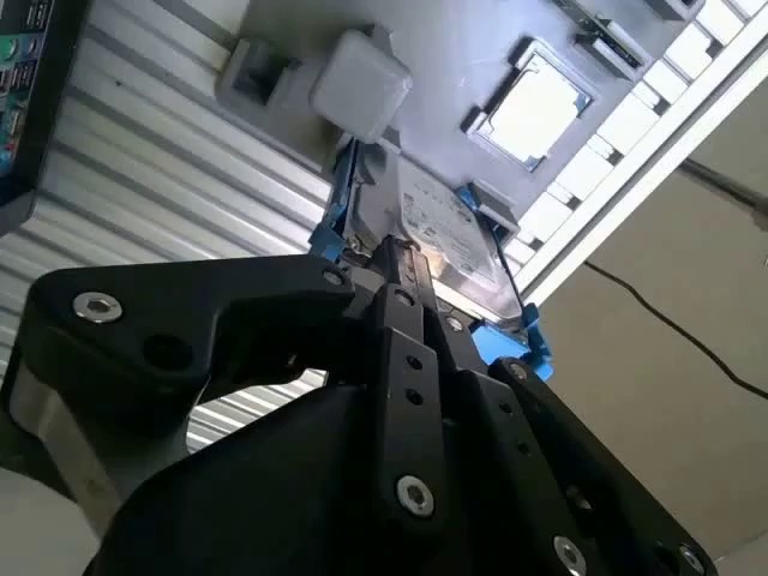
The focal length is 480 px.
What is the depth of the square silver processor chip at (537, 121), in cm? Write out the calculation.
Actual size ≈ 4.3 cm
Edges: (506, 95), (558, 139)
Size in the image = sqrt((558 - 506)^2 + (139 - 95)^2) = 68 px
Depth = focal length * actual size / size in the image = 480 * 4.3 / 68 = 30.4 cm
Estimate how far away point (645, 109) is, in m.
0.302
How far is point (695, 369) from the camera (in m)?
1.589
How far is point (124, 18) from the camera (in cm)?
27.4
